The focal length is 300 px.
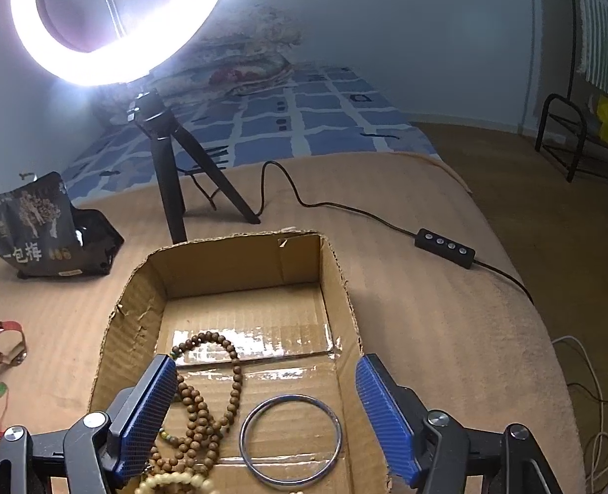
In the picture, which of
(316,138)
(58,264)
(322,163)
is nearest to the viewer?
(58,264)

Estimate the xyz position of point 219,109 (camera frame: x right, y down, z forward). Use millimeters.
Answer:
(-243, -428, 837)

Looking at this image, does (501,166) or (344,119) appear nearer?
(344,119)

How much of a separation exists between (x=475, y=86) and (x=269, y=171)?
156.8 centimetres

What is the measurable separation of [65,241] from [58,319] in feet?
0.32

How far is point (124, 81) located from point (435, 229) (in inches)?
14.65

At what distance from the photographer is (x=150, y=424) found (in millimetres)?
73

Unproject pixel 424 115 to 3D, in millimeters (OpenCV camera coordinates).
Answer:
(681, -733, 1482)

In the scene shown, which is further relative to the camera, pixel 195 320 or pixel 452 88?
pixel 452 88

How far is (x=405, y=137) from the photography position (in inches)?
22.47

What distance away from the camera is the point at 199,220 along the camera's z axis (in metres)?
0.39

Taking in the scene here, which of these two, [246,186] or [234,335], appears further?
[246,186]

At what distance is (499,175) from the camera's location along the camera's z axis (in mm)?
1097

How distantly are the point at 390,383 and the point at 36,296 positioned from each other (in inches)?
18.30

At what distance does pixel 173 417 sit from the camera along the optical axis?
0.19 meters

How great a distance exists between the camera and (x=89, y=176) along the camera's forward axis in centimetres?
61.0

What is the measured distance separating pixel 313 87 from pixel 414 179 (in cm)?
69.4

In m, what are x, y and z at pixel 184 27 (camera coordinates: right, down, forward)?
(-0.086, -0.179, 0.182)

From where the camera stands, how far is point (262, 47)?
82.9 cm

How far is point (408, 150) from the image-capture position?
0.52 meters

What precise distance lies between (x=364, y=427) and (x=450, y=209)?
0.32m

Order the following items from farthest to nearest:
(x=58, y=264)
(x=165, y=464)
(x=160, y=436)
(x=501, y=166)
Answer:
(x=501, y=166) → (x=58, y=264) → (x=160, y=436) → (x=165, y=464)

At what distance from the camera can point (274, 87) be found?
0.96 metres
